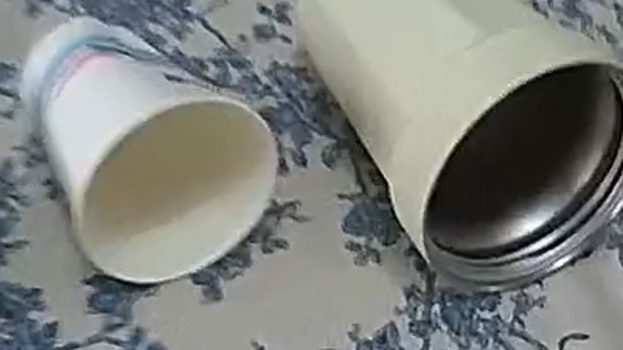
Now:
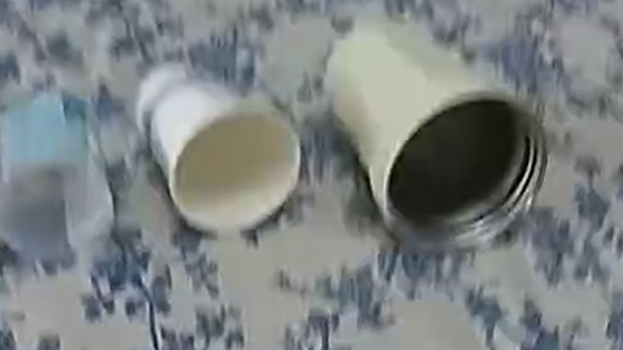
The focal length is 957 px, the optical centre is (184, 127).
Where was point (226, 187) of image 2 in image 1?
[166, 211]
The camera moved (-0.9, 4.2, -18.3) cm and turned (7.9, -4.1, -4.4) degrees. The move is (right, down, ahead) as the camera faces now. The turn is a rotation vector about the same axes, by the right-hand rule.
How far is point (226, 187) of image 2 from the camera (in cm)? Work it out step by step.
Match in image 1: (166, 211)
Lens distortion: small
Without the rotation = (166, 211) rotated by (-7.9, 4.1, 4.4) degrees = (223, 348)
Shift in y = 348 − 187 = 161 px
Pixels from centre = 348 − 127 = 221 px
Depth = (focal length × move down − pixels from centre × move ahead) ÷ shift = (957 × 4.2 − 221 × (-18.3)) ÷ 161 = (4019.4 − (-4044.3)) ÷ 161 = 8063.7 ÷ 161 = 50.1 cm
